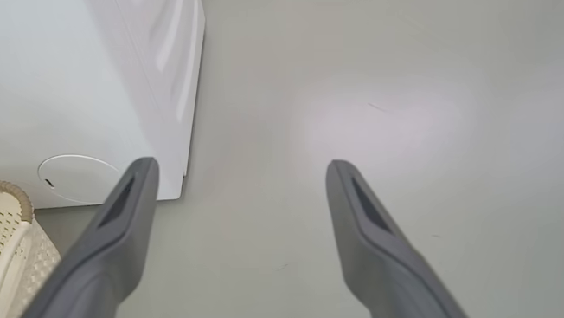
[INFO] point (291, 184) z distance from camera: 524 millimetres
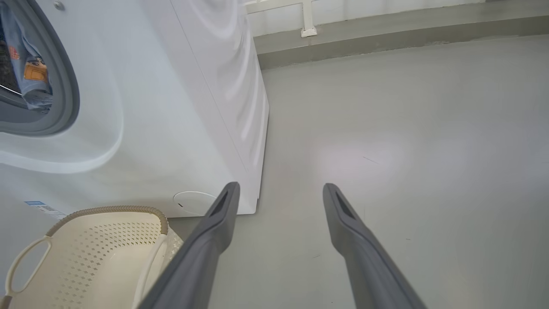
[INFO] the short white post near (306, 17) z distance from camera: 857 millimetres
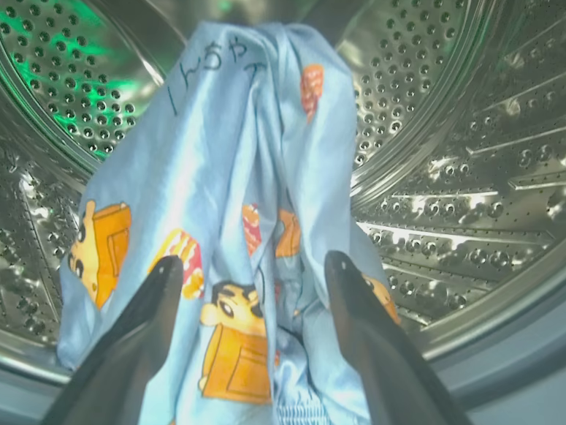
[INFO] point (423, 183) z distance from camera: 381 millimetres
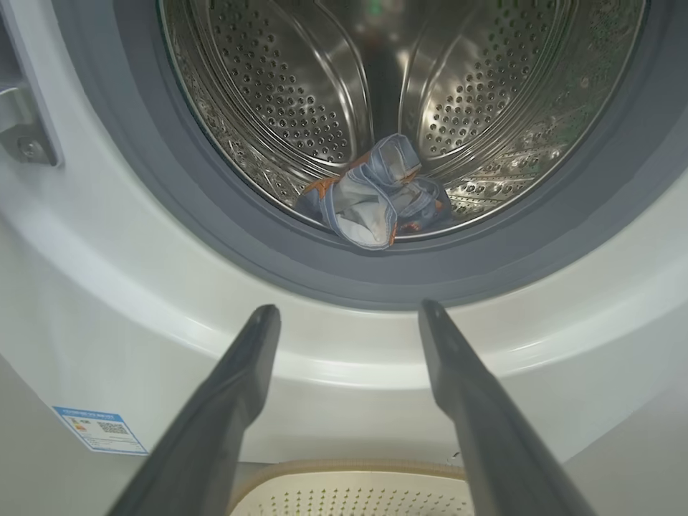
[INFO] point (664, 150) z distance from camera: 184 millimetres
